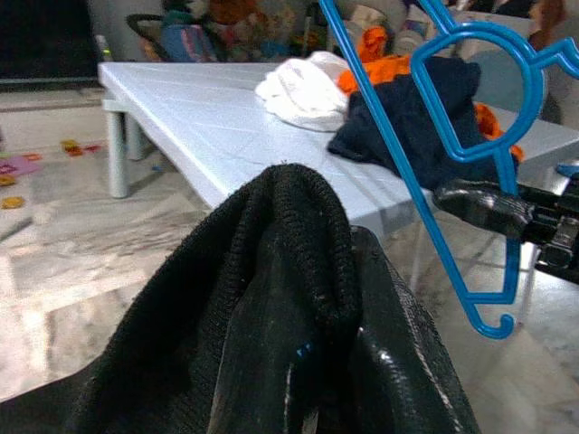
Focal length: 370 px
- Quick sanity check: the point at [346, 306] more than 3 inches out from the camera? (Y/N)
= N
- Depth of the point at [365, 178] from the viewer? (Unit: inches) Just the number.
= 17.5
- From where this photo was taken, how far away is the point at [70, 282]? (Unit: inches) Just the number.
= 44.9
